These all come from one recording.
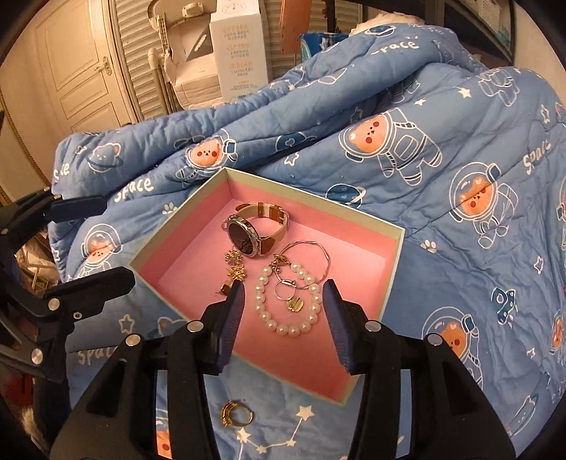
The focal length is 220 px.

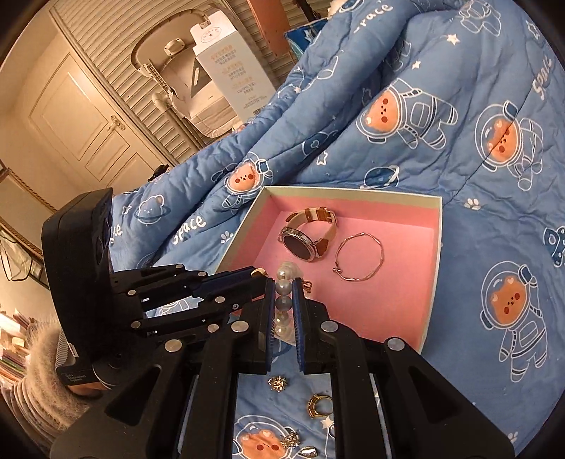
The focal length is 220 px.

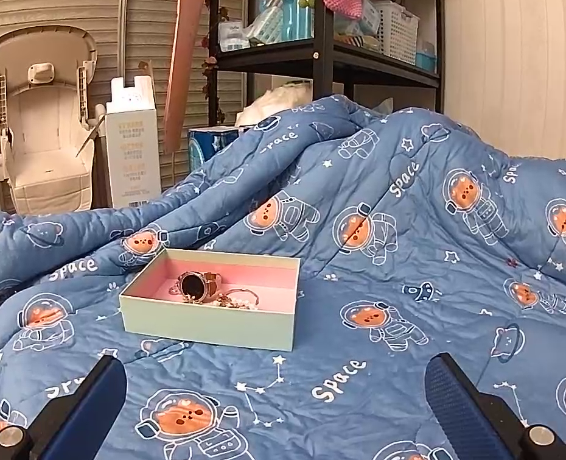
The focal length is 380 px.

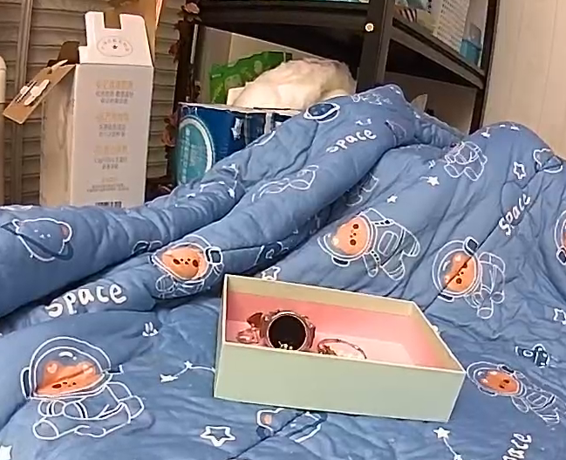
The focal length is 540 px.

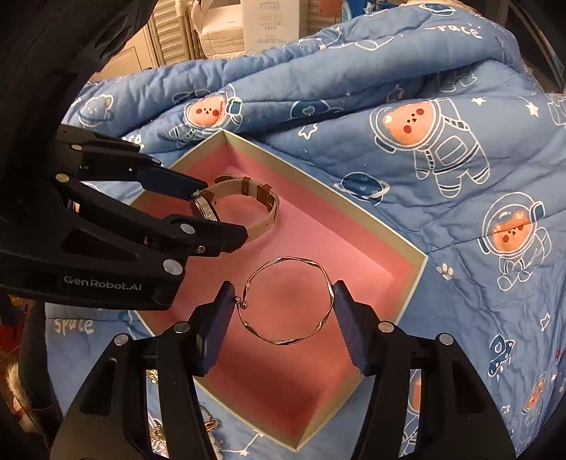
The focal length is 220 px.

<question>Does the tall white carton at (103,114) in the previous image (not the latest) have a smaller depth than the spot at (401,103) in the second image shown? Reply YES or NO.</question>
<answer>NO</answer>
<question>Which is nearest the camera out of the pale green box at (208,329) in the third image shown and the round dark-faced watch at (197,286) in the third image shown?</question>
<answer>pale green box</answer>
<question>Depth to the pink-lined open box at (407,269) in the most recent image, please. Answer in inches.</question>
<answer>5.8</answer>
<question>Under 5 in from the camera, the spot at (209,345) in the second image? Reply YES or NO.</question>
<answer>YES</answer>
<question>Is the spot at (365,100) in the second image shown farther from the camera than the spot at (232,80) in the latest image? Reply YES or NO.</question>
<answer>YES</answer>
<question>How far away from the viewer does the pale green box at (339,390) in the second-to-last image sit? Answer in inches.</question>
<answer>15.6</answer>
